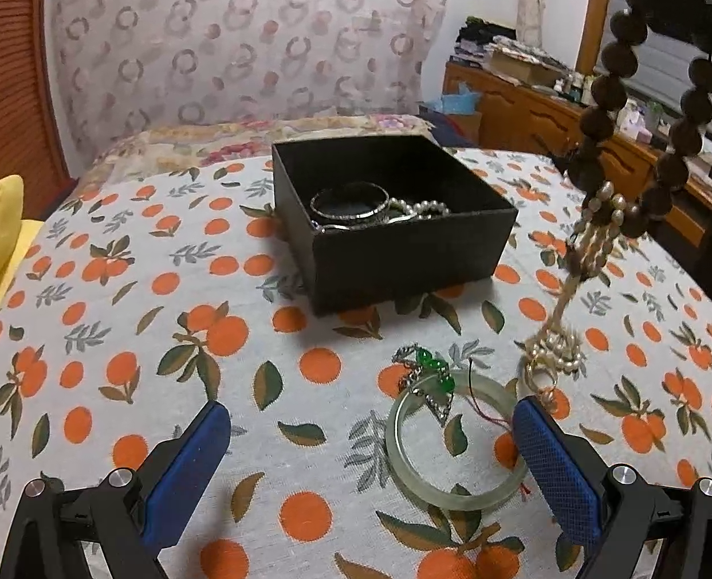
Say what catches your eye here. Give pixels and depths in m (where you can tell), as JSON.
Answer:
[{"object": "square black box", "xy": [413, 262], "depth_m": 0.195}, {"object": "orange-print cloth", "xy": [143, 314], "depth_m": 0.190}, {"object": "pale green jade bangle", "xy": [456, 492]}]

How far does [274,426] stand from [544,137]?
173.3cm

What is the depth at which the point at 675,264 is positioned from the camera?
0.291m

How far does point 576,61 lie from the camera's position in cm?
138.8

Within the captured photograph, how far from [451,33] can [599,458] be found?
2.469 m

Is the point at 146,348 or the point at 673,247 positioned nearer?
the point at 146,348

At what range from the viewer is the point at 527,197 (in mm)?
342

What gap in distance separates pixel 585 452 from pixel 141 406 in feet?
0.609

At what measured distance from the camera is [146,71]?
4.620 ft

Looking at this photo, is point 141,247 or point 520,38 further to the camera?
point 520,38

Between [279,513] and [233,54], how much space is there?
2090mm

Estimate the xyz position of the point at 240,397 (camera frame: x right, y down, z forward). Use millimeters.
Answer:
(-56, 51, 158)

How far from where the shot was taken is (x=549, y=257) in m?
0.263

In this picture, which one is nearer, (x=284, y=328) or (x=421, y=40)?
(x=284, y=328)

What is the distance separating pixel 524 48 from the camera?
135.1cm

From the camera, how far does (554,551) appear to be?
0.106 meters

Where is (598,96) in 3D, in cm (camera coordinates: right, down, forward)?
(8.2, -6.8, 8.6)

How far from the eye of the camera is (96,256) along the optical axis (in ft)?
0.742
